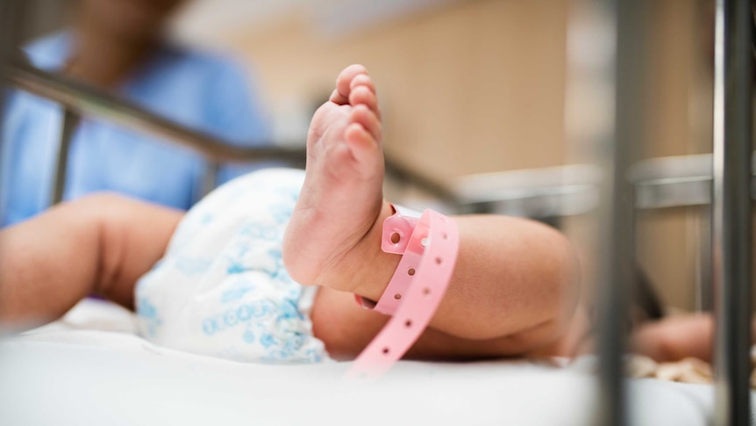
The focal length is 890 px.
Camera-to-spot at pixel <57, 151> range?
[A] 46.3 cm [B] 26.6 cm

[A] 46.3 cm

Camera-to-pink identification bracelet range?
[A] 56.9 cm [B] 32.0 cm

[B] 32.0 cm

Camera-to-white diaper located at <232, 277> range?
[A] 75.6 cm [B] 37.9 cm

[B] 37.9 cm

